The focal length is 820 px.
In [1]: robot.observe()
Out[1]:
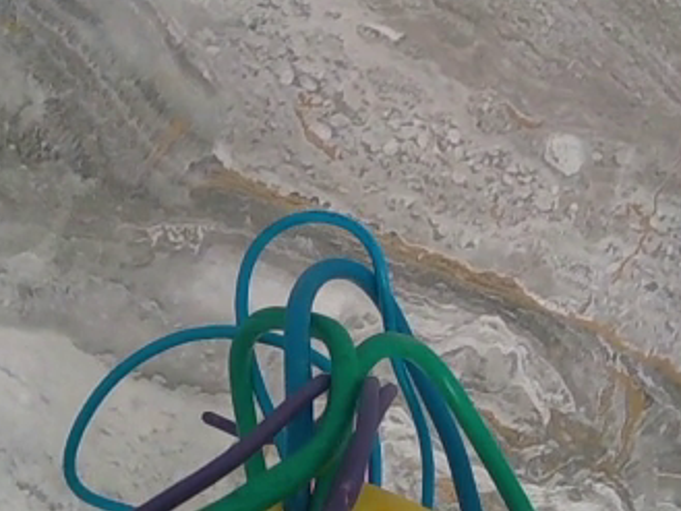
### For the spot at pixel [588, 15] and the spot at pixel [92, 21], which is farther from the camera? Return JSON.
{"answer": "spot at pixel [588, 15]"}

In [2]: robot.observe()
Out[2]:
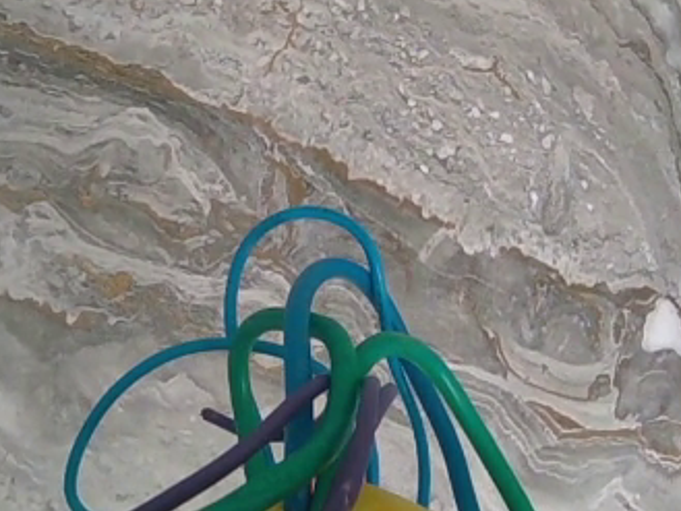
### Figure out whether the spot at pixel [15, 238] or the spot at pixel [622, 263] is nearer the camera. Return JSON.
{"answer": "spot at pixel [15, 238]"}

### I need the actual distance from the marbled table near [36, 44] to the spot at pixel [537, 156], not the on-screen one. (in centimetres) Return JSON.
{"answer_cm": 14.2}

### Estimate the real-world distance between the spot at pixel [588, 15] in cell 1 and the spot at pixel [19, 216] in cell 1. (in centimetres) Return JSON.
{"answer_cm": 14.4}

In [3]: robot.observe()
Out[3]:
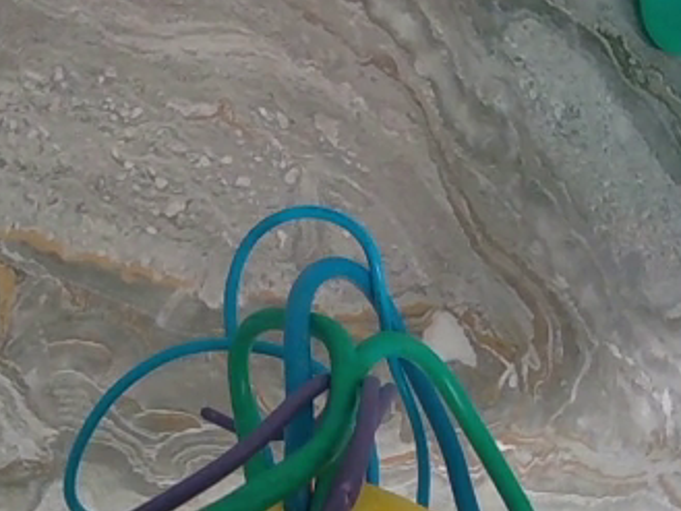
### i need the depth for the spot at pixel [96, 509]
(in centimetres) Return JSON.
{"answer_cm": 19.1}

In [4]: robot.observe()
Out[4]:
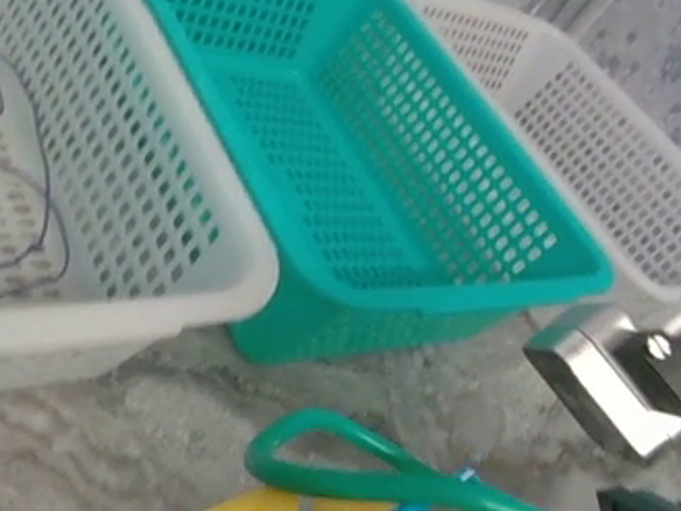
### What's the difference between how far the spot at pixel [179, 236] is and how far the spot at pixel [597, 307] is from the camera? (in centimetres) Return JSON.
{"answer_cm": 14.3}

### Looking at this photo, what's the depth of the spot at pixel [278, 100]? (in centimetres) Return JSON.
{"answer_cm": 65.1}

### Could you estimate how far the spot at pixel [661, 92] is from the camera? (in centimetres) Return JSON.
{"answer_cm": 82.2}

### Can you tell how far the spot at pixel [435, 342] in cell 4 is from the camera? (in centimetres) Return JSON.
{"answer_cm": 55.3}

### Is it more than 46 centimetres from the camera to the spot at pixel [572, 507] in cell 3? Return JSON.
{"answer": false}

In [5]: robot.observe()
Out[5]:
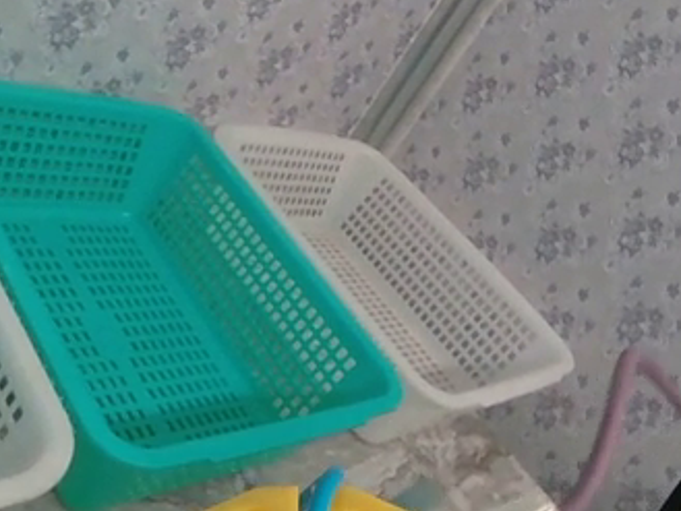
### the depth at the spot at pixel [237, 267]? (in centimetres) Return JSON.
{"answer_cm": 68.4}

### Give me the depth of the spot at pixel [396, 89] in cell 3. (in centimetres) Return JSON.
{"answer_cm": 26.3}

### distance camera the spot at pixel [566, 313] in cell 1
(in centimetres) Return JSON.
{"answer_cm": 19.8}

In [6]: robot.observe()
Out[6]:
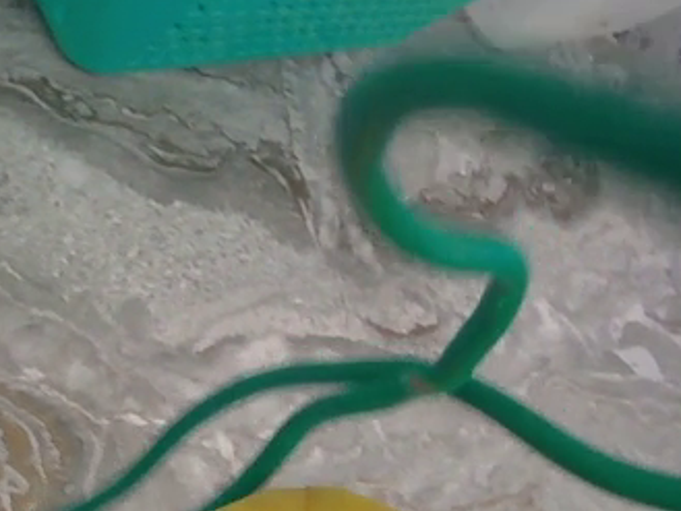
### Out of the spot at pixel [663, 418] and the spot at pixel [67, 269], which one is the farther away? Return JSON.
{"answer": "spot at pixel [663, 418]"}

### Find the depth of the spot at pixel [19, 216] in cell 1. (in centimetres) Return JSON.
{"answer_cm": 16.4}

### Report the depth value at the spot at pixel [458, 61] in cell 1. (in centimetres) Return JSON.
{"answer_cm": 19.4}

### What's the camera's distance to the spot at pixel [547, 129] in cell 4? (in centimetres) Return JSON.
{"answer_cm": 84.6}

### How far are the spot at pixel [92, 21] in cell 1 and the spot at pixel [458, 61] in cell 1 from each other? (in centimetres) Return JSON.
{"answer_cm": 8.5}

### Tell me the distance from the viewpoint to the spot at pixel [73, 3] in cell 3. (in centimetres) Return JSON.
{"answer_cm": 20.8}

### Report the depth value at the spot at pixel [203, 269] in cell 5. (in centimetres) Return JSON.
{"answer_cm": 70.4}

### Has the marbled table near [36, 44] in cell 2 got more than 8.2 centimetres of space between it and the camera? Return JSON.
{"answer": true}

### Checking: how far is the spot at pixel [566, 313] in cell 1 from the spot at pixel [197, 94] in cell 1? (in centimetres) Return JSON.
{"answer_cm": 10.1}

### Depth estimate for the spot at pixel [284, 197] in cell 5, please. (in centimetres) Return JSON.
{"answer_cm": 88.1}

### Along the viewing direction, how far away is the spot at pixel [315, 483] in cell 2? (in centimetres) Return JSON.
{"answer_cm": 7.9}

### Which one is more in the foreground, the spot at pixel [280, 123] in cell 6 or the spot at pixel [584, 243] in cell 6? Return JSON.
{"answer": "spot at pixel [280, 123] in cell 6"}

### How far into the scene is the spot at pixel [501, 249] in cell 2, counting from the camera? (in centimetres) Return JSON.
{"answer_cm": 23.0}

